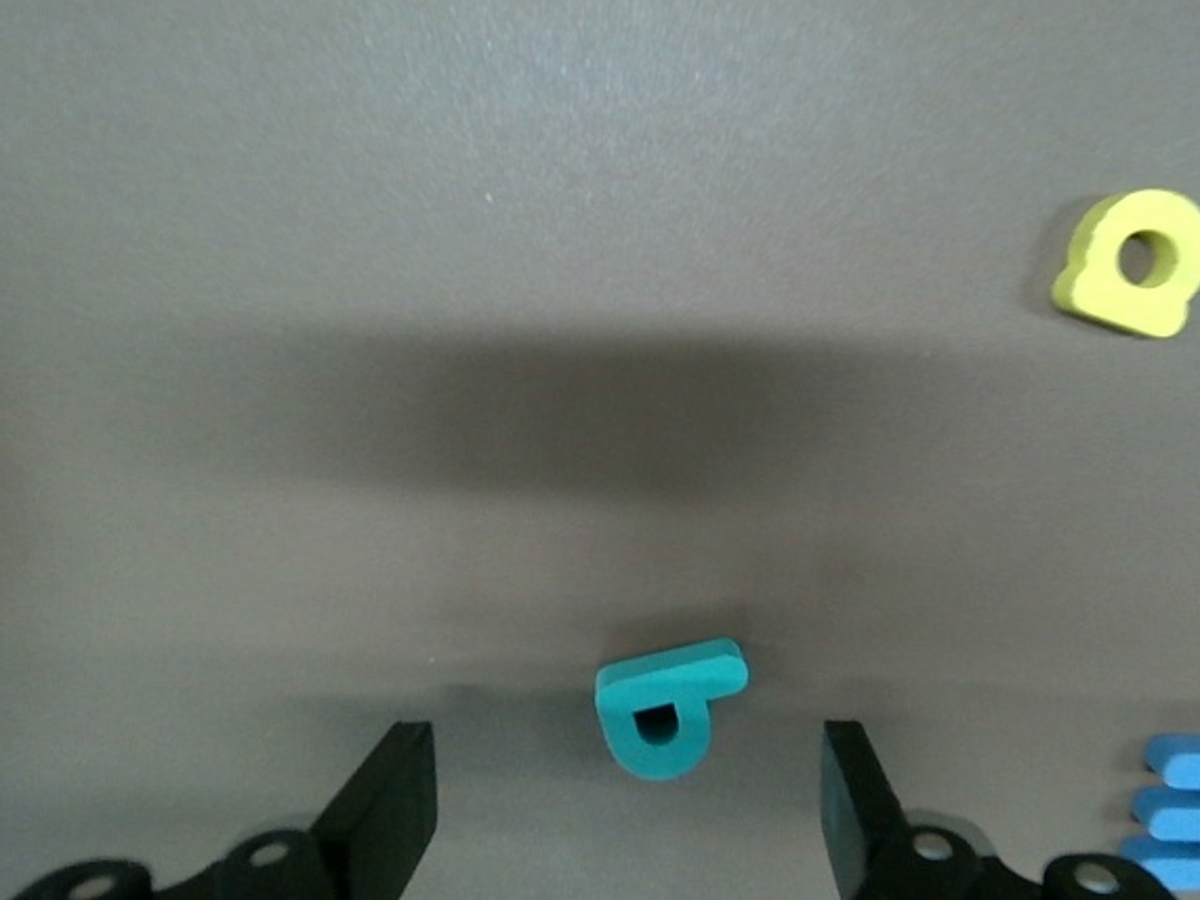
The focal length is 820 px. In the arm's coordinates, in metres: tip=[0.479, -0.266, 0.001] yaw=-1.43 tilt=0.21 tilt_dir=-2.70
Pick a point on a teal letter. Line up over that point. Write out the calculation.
Teal letter: at (671, 709)
Where the gripper would land: (627, 750)
Offset right in the picture ≈ 0.010 m
Offset up in the picture ≈ 0.004 m
Picture right, in the arm's axes = (cos(yaw), sin(yaw)) = (cos(-1.43), sin(-1.43)) = (0.140, -0.990)
Picture up, in the arm's axes = (-sin(yaw), cos(yaw)) = (0.990, 0.140)
Move = offset right · picture right + offset up · picture up = 0.010 · (0.140, -0.990) + 0.004 · (0.990, 0.140) = (0.005, -0.009) m
New position = tip + move = (0.479, -0.266) + (0.005, -0.009) = (0.484, -0.275) m
Length of the move = √(0.005² + (-0.009)²) = 0.010 m
Lined up to begin with (within 0.02 m)? 0.010 < 0.02, so yes
